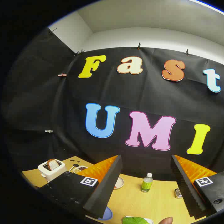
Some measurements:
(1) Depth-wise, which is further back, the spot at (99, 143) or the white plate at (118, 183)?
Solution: The spot at (99, 143) is more distant.
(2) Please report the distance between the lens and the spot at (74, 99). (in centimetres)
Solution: Around 103.9 cm.
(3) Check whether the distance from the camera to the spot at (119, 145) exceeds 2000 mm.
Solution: no
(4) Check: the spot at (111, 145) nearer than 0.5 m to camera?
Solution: no
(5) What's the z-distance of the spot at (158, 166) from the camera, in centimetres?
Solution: 63.5 cm or so.
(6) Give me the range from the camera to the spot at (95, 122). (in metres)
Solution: Close to 0.890 m.
